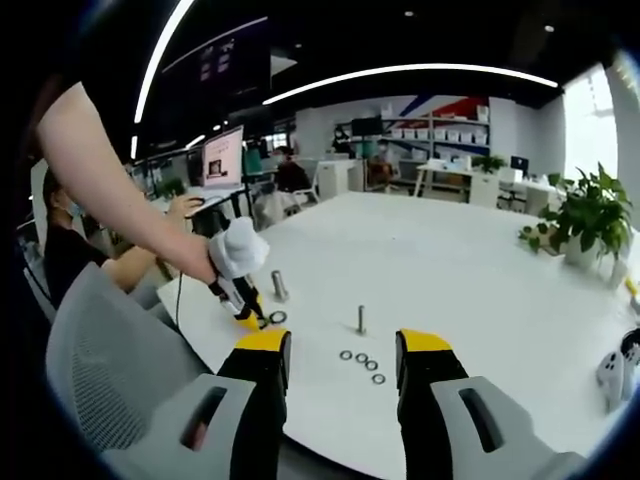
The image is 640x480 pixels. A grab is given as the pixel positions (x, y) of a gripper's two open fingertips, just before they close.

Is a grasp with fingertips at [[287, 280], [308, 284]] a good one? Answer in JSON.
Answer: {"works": false, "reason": "misses"}

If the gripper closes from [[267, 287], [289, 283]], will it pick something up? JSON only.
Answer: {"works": true}

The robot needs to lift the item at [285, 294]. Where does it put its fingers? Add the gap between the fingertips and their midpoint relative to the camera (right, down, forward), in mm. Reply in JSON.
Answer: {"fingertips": [[268, 290], [288, 280]], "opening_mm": 49, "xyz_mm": [-115, 93, 416]}

